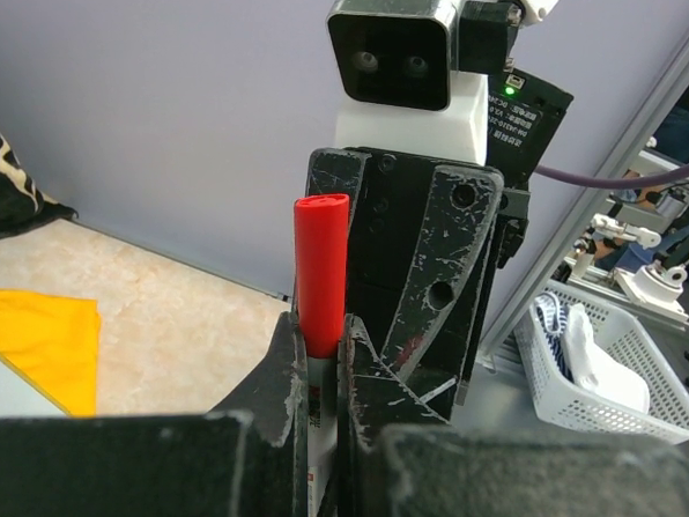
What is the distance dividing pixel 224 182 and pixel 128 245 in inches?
7.39

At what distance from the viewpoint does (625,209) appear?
105.6 cm

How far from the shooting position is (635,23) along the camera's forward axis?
2.120 ft

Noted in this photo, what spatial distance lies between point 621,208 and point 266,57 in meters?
0.80

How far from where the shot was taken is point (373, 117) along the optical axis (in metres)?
0.20

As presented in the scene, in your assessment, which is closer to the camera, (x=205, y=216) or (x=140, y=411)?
(x=140, y=411)

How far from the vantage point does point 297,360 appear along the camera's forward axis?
0.358ft

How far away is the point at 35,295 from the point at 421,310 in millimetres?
603

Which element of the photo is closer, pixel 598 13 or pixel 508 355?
pixel 598 13

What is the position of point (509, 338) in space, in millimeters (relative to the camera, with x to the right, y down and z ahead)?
(319, 155, 981)

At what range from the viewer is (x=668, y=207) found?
97.3cm

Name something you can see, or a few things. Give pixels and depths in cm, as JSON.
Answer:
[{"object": "white basket", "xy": [614, 378], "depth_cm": 84.9}, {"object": "marker", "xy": [321, 268], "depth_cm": 11.6}]

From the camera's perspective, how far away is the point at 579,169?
745 millimetres

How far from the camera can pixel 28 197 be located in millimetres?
711

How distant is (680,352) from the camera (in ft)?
10.54

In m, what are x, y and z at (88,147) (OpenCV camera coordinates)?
(-0.426, -0.184, 0.811)

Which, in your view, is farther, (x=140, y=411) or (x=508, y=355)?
(x=508, y=355)

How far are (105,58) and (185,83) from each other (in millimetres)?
126
